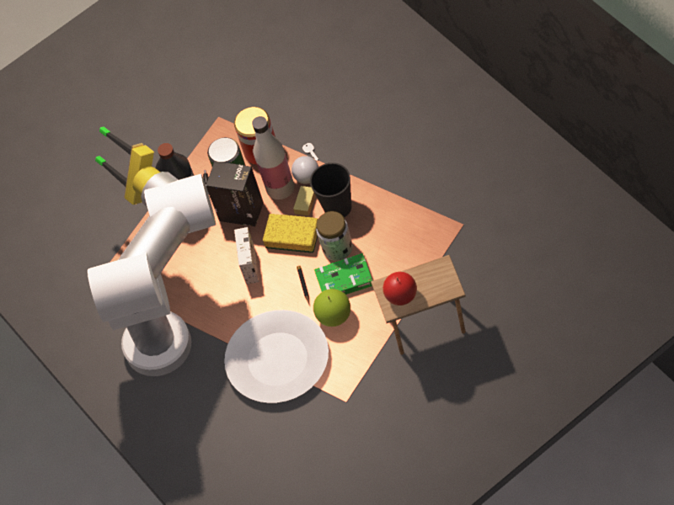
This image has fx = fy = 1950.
lens-to-cup @ <332, 188> distance	13 feet
depth to the sponge @ <291, 233>	13 feet
depth reading for the box @ <234, 194>	13 feet
the block @ <304, 201> observed depth	13 feet
